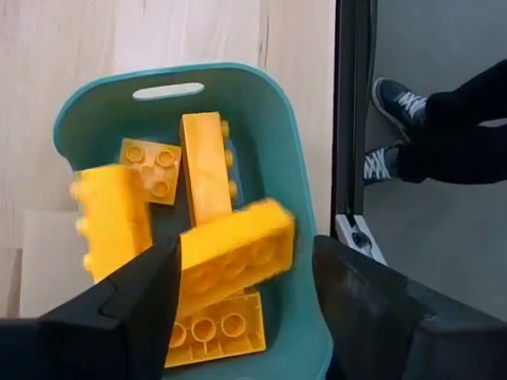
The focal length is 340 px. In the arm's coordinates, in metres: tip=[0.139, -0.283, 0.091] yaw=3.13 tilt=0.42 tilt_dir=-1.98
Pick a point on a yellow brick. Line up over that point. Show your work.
Yellow brick: at (236, 248)
Going straight down, the gripper lands at: (224, 239)
Offset right in the image ≈ 0.005 m
Offset up in the image ≈ -0.004 m
Image right, in the arm's axes = (cos(yaw), sin(yaw)) = (cos(3.13), sin(3.13)) = (-1.000, 0.012)
Image up, in the arm's axes = (-sin(yaw), cos(yaw)) = (-0.012, -1.000)
Move = offset right × image right + offset up × image up = 0.005 × (-1.000, 0.012) + (-0.004) × (-0.012, -1.000) = (-0.005, 0.004) m
New position = tip + move = (0.139, -0.283) + (-0.005, 0.004) = (0.134, -0.279) m
Distance to move = √((-0.005)² + 0.004²) = 0.006 m
Lined up already (within 0.02 m)? 0.006 < 0.02, so yes
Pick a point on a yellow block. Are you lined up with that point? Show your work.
Yellow block: at (114, 225)
Going straight down, the gripper lands at: (224, 239)
Offset right in the image ≈ -0.048 m
Offset up in the image ≈ 0.006 m
Image right, in the arm's axes = (cos(yaw), sin(yaw)) = (cos(3.13), sin(3.13)) = (-1.000, 0.012)
Image up, in the arm's axes = (-sin(yaw), cos(yaw)) = (-0.012, -1.000)
Move = offset right × image right + offset up × image up = -0.048 × (-1.000, 0.012) + 0.006 × (-0.012, -1.000) = (0.048, -0.007) m
New position = tip + move = (0.139, -0.283) + (0.048, -0.007) = (0.187, -0.290) m
Distance to move = √(0.048² + (-0.007)²) = 0.049 m
Lined up (within 0.02 m)? 0.049 ≥ 0.02, so no
